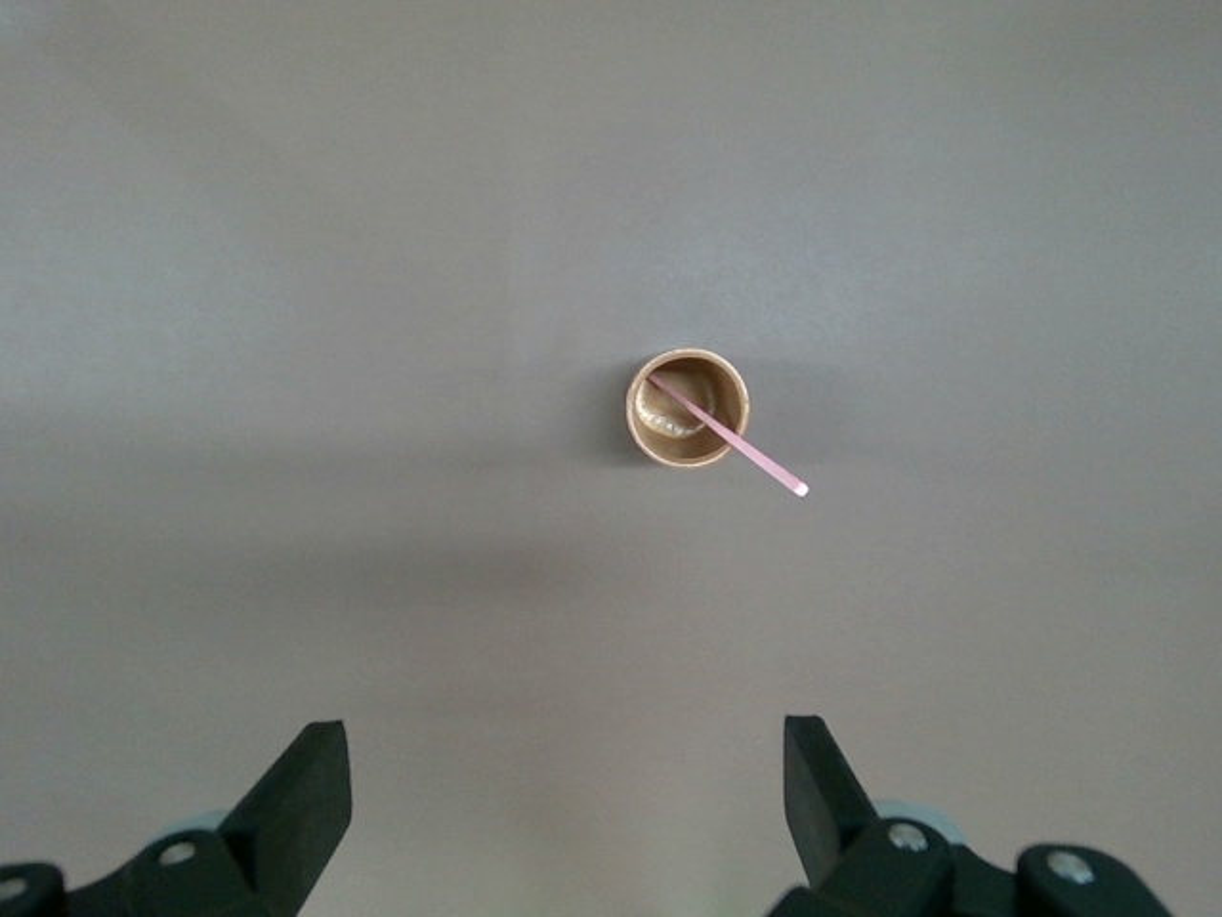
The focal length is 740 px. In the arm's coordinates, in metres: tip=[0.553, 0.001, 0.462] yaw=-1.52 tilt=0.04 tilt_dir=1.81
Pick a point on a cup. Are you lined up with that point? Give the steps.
Cup: at (667, 428)
Where the gripper would land: (621, 463)
Error right in the picture ≈ 0.038 m
Error up in the picture ≈ 0.031 m
Picture right, in the arm's axes = (cos(yaw), sin(yaw)) = (cos(-1.52), sin(-1.52)) = (0.051, -0.999)
Picture up, in the arm's axes = (-sin(yaw), cos(yaw)) = (0.999, 0.051)
Move = error right * picture right + error up * picture up = 0.038 * (0.051, -0.999) + 0.031 * (0.999, 0.051) = (0.033, -0.036) m
New position = tip + move = (0.553, 0.001) + (0.033, -0.036) = (0.586, -0.035) m
Distance to move = sqrt(0.033^2 + (-0.036)^2) = 0.049 m
Lined up (within 0.02 m)? 0.049 >= 0.02, so no
